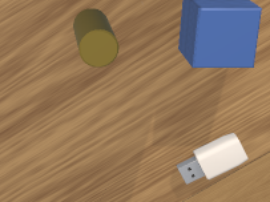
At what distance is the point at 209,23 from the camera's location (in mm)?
281

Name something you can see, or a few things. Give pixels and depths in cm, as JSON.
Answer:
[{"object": "cube", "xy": [218, 30], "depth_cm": 28.3}, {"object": "plug", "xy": [213, 158], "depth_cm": 33.7}, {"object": "cylinder", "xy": [94, 37], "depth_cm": 26.5}]

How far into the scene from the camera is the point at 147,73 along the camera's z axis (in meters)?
0.32

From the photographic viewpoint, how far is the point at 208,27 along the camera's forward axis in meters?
0.28

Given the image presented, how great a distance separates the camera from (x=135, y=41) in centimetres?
31.1
